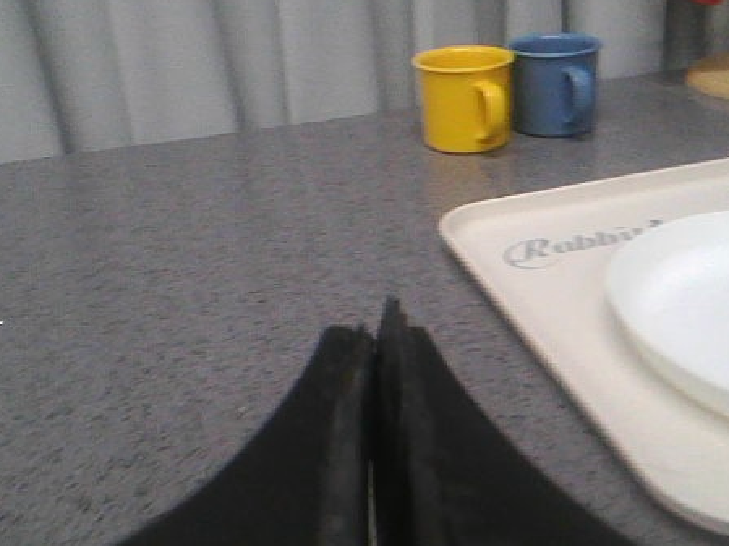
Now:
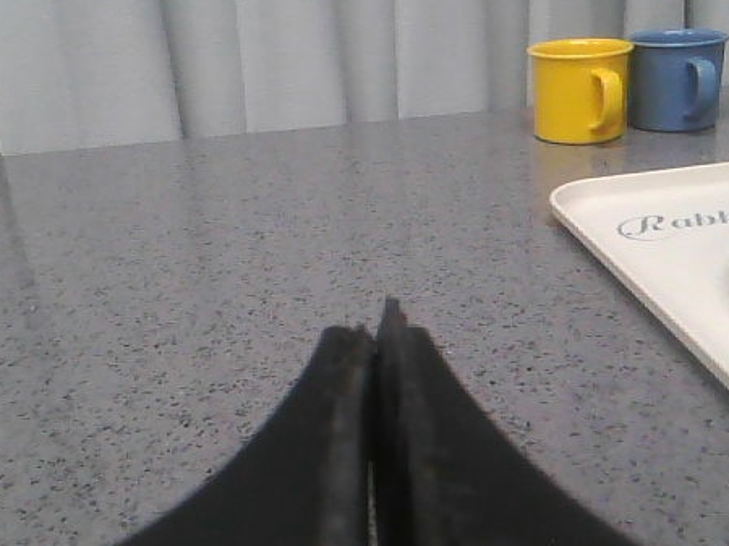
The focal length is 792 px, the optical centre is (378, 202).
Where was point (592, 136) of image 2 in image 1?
[479, 146]
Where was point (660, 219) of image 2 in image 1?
[544, 243]
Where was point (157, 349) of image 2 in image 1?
[52, 425]
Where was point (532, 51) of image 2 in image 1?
[417, 62]
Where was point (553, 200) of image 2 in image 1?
[443, 227]
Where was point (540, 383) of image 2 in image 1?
hidden
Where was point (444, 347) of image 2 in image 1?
hidden
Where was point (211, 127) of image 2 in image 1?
[93, 139]
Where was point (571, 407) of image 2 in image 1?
hidden
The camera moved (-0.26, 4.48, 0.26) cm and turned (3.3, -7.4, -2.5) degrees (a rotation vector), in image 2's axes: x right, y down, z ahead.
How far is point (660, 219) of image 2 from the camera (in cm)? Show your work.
In image 1: (544, 243)
Lens distortion: small
With the camera's turn undone = (544, 243) rotated by (-3.3, 7.4, 2.5) degrees = (652, 301)
Parallax in y = 301 - 219 = 82 px
Pixels from centre = 301 - 202 = 99 px
Depth = (focal length · move down - pixels from centre · move ahead) / parallax = (792 · 4.48 - 99 · 0.26) / 82 = (3548.16 - 25.74) / 82 = 3522.42 / 82 = 43.0 cm
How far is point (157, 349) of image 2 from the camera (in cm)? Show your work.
In image 1: (52, 425)
Lens distortion: small
With the camera's turn undone = (52, 425) rotated by (-3.3, 7.4, 2.5) degrees = (152, 452)
Parallax in y = 452 - 349 = 103 px
Pixels from centre = 452 - 202 = 250 px
Depth = (focal length · move down - pixels from centre · move ahead) / parallax = (792 · 4.48 - 250 · 0.26) / 103 = (3548.16 - 65) / 103 = 3483.16 / 103 = 33.8 cm
